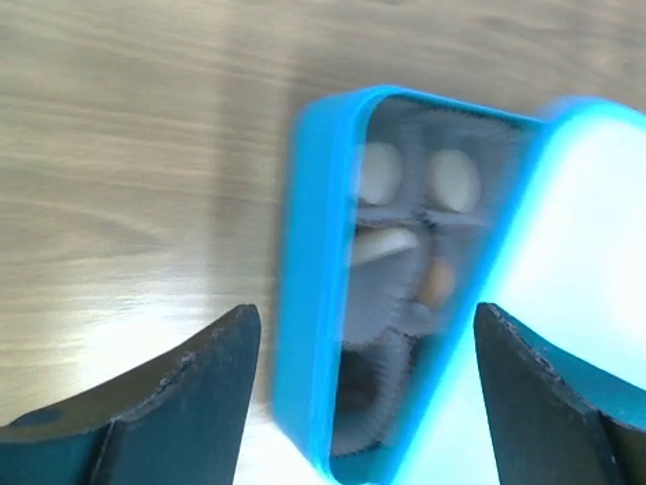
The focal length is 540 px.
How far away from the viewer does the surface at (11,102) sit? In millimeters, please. around 219 millimeters
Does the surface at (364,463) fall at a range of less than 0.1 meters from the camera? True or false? false
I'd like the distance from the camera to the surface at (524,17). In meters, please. around 0.330 meters
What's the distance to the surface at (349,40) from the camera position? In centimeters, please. around 27.8 centimeters
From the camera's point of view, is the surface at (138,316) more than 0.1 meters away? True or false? true
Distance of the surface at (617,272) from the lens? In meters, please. around 0.187 meters
